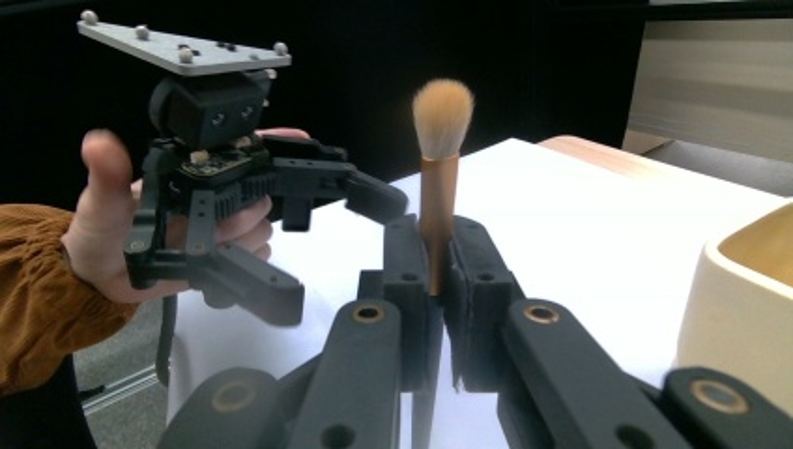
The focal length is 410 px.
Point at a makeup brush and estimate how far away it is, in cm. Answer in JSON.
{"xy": [444, 98], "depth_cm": 8.2}
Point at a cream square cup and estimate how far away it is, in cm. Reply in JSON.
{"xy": [735, 330], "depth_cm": 17.5}
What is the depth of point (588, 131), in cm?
127.2
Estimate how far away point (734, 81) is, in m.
1.21
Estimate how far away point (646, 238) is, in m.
0.36
